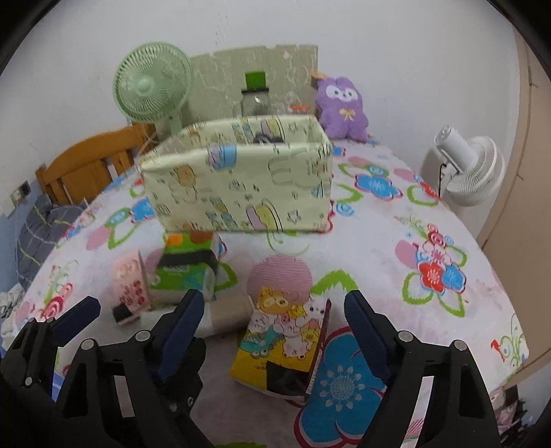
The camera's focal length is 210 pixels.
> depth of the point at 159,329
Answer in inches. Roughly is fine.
About 3 inches
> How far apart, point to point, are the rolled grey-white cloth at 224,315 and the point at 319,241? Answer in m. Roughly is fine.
About 0.13 meters
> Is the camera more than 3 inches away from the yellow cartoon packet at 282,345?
Yes
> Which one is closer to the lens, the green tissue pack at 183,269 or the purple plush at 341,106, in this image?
The green tissue pack
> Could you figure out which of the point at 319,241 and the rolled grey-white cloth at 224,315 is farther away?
The point at 319,241
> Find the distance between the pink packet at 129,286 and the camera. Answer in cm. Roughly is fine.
About 17 centimeters
